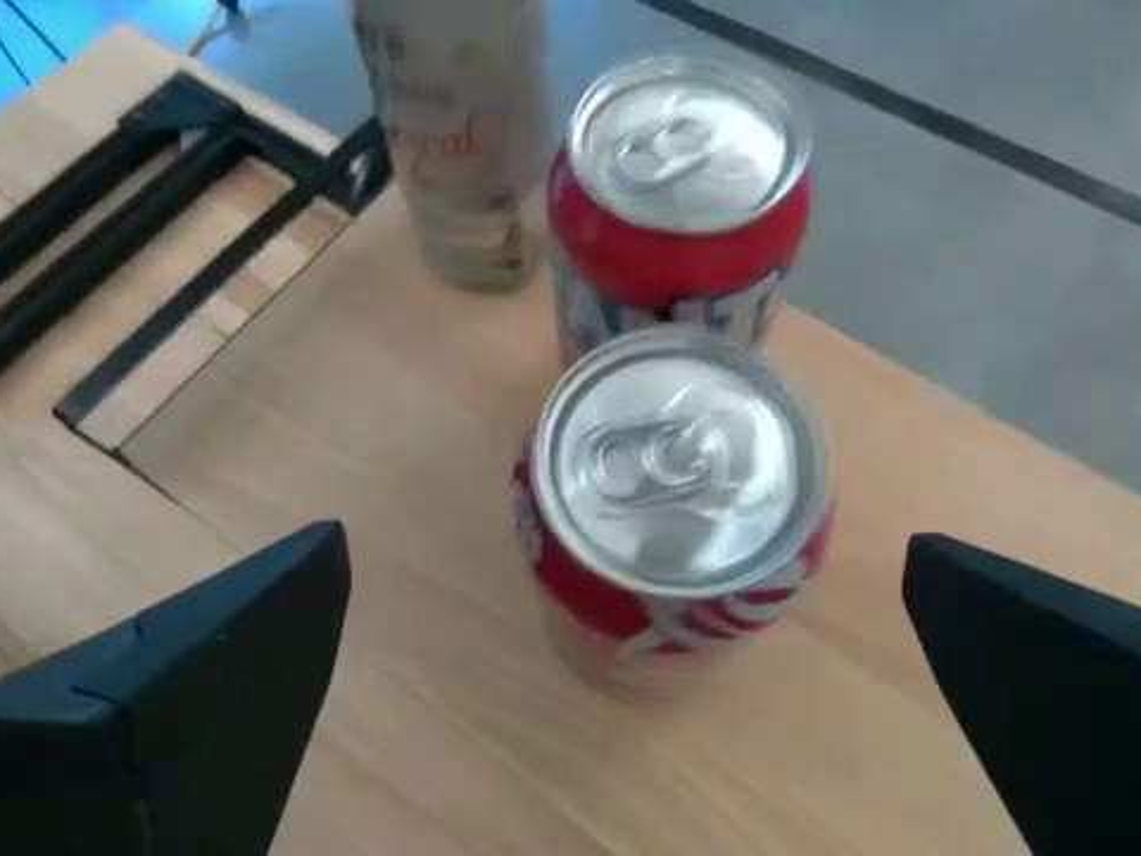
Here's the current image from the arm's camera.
From the camera's view, which side of the white can at pixel x=455, y=51 should you push, right or left, to slide it toward the Coca-Cola can at pixel x=671, y=479? Format: JSON
Answer: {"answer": "left"}
Seen from the camera, does reaching the white can at pixel x=455, y=51 from its left put the hand between the Coca-Cola can at pixel x=671, y=479 and the white can at pixel x=455, y=51? Format: JSON
Answer: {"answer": "no"}
